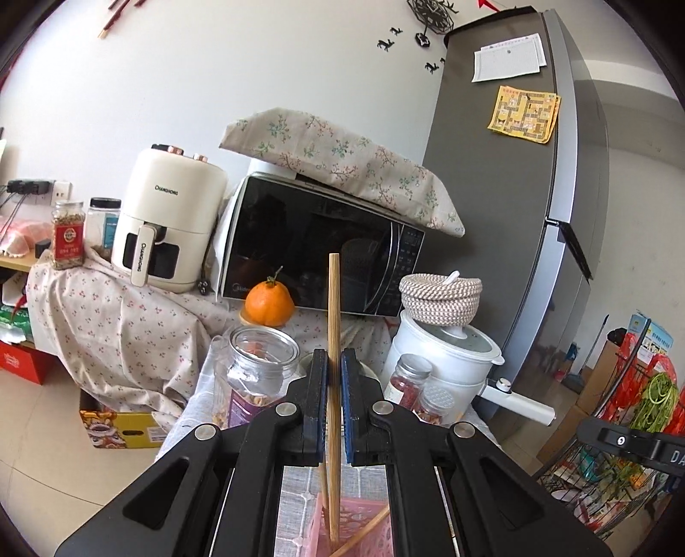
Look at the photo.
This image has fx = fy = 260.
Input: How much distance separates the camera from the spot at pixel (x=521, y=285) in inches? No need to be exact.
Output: 22 inches
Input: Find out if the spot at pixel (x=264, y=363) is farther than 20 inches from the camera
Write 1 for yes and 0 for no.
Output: 0
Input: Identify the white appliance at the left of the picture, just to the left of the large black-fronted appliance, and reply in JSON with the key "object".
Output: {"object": "air fryer"}
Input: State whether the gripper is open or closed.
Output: The gripper is nearly closed, with its fingers around a wooden stick.
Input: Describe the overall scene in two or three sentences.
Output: This is an indoor kitchen area with appliances, jars and other household items on cloth-covered surfaces, and a tall grey refrigerator standing to the right. A black gripper reaches in from the bottom of the view, with a wooden stick upright between its fingers. Boxes sit on the tiled floor at the left, and a wire rack holding bags and greens is at the right.
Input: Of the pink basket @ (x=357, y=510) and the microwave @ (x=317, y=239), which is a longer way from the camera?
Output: The microwave
